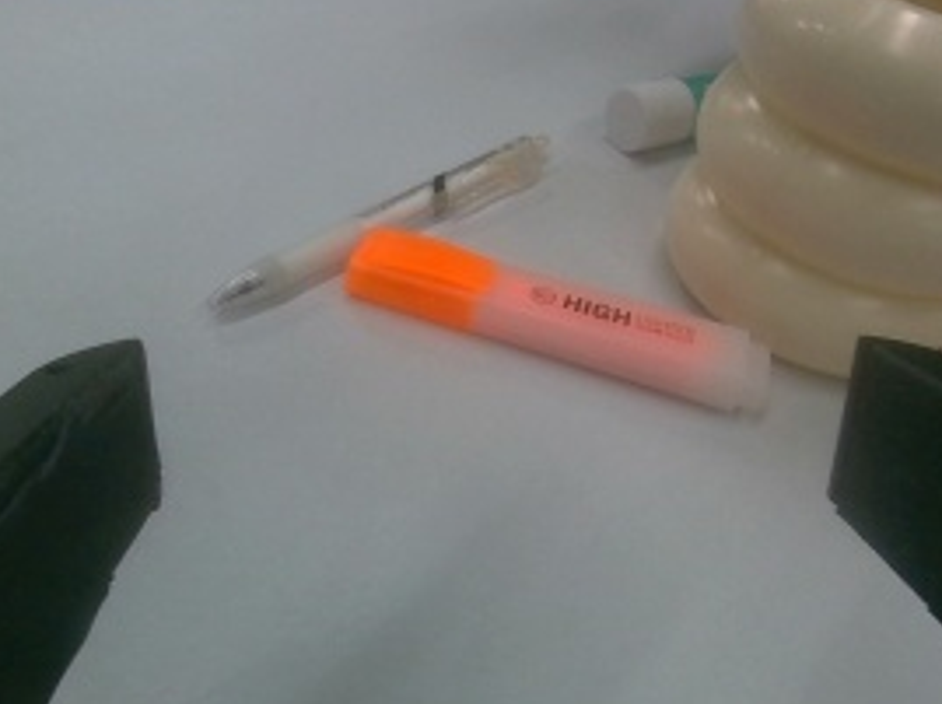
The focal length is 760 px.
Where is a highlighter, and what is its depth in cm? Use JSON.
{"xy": [663, 348], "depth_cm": 20.6}
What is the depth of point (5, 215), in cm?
24.1
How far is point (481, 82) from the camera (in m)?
0.339
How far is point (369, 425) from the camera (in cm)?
19.6
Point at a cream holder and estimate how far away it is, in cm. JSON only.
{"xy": [929, 106], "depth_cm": 16.4}
